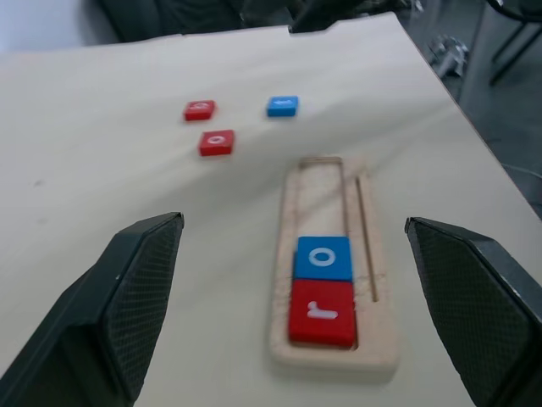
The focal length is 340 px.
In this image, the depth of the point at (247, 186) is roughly 25.5 centimeters.
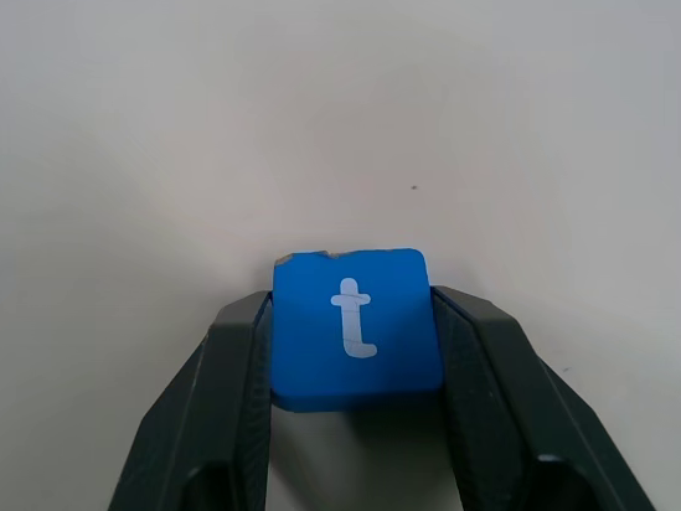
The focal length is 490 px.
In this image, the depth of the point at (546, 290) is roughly 10.7 centimeters.
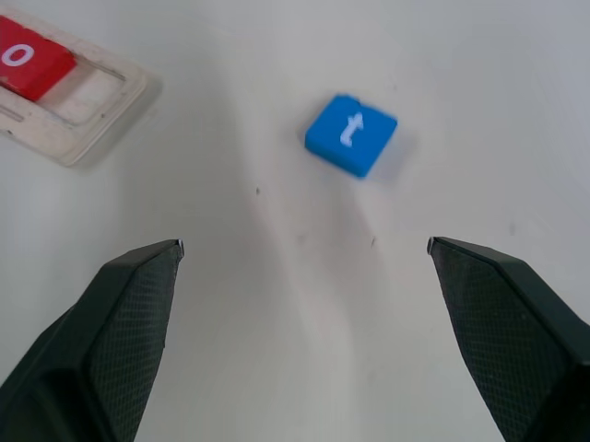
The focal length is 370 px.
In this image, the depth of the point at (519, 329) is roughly 6.5 centimeters.
